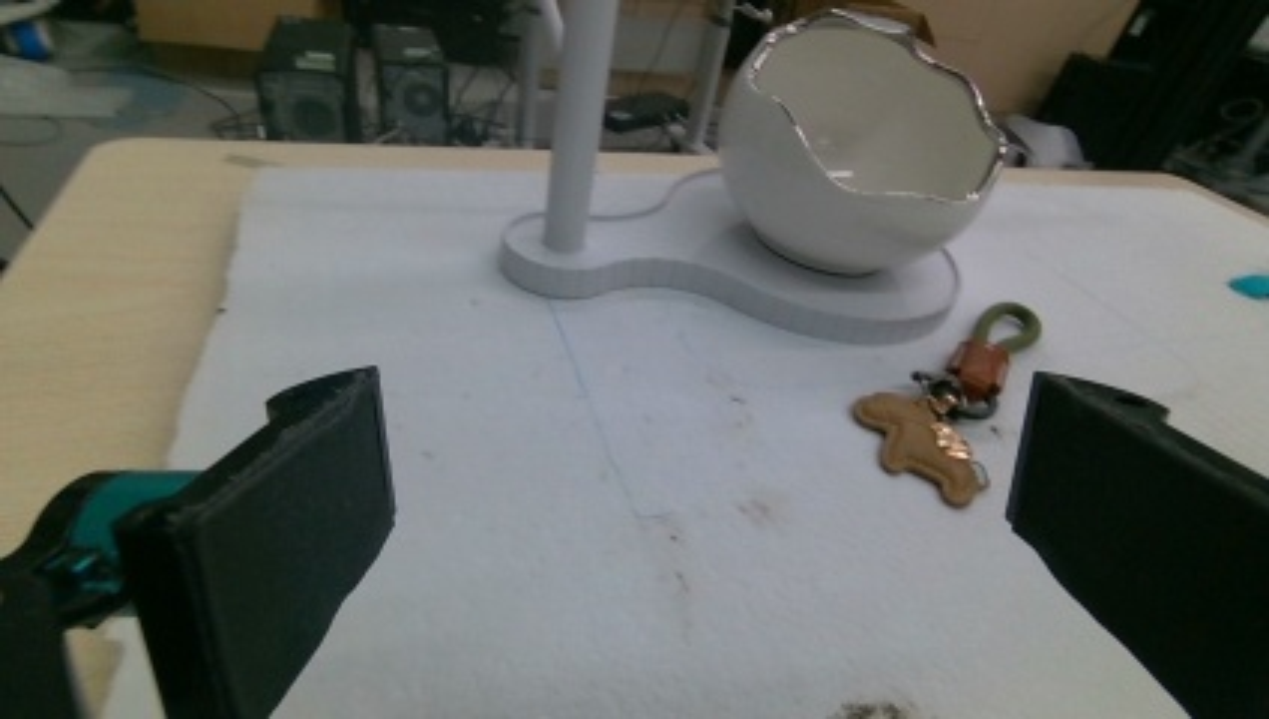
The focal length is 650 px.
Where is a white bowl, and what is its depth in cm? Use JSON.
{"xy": [860, 142], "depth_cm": 36.5}
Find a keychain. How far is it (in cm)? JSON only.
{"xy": [926, 450], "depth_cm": 24.9}
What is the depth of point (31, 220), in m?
1.35
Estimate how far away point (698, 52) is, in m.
1.88
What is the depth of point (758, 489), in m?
0.23
